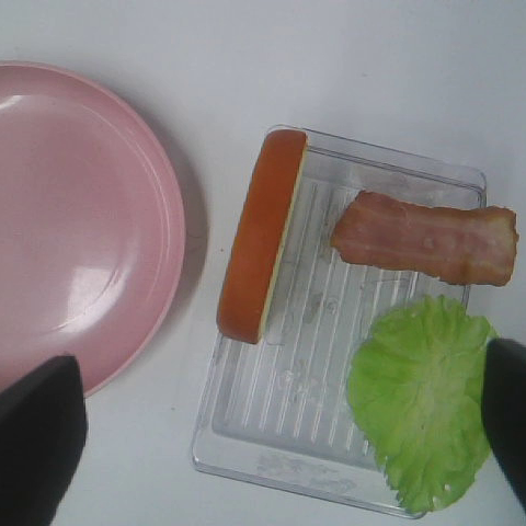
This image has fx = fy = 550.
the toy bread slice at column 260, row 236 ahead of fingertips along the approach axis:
106 millimetres
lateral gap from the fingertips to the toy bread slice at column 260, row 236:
left 4 millimetres
